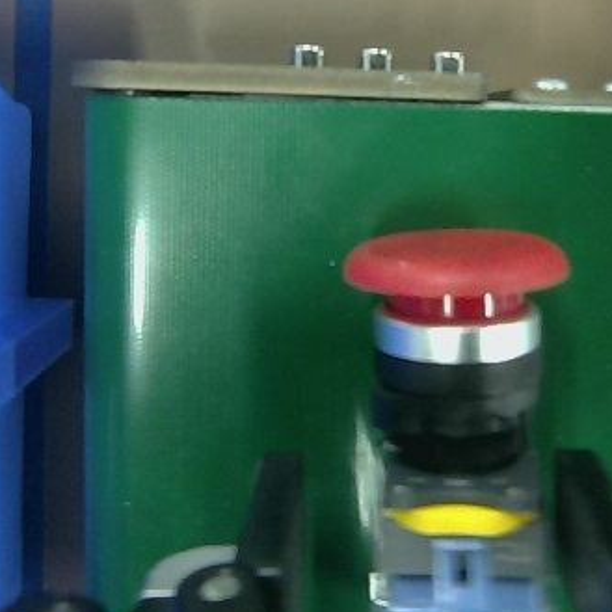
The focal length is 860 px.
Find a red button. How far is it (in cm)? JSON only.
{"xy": [458, 266], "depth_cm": 14.7}
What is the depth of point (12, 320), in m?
0.207
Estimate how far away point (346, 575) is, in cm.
17.3
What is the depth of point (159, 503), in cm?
17.1
